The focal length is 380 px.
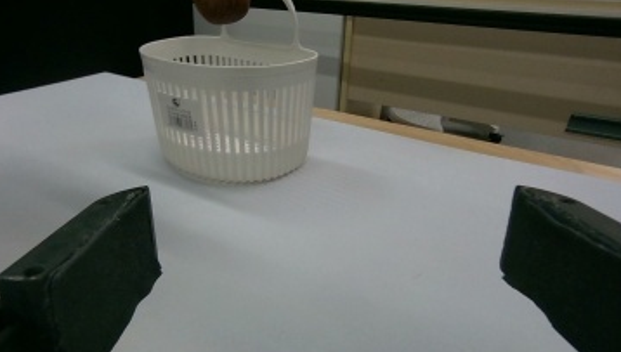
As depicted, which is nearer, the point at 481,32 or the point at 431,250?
the point at 431,250

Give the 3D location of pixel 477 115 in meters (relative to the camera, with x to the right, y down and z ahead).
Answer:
(0.604, -0.220, 1.386)

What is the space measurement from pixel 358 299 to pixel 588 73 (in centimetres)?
132.7

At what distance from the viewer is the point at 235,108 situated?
0.283 metres

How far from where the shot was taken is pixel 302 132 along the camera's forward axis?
0.330 m

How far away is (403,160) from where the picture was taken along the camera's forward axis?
0.380 meters

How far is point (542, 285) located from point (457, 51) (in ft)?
4.570

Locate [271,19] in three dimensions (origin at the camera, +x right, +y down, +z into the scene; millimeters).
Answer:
(-164, -649, 1561)

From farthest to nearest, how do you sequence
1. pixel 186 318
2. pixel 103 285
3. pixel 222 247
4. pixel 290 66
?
pixel 290 66
pixel 222 247
pixel 186 318
pixel 103 285

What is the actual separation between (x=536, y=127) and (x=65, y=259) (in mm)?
1510

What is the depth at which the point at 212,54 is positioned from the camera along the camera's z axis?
38.6cm

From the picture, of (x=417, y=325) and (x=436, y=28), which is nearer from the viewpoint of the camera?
(x=417, y=325)

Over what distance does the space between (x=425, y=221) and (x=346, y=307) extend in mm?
111

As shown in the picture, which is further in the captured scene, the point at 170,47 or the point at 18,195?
the point at 170,47

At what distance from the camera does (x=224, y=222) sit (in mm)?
270

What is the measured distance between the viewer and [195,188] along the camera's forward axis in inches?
12.30

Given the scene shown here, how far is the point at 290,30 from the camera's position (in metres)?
1.543

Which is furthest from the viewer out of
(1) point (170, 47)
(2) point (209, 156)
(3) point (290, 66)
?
(1) point (170, 47)

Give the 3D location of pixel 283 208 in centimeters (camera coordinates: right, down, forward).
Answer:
(-2.1, 2.5, 29.1)

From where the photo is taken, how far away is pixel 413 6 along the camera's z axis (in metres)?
1.063

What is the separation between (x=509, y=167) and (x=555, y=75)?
107.4 cm

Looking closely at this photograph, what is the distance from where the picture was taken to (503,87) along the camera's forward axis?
1306mm

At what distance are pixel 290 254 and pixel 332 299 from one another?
45mm
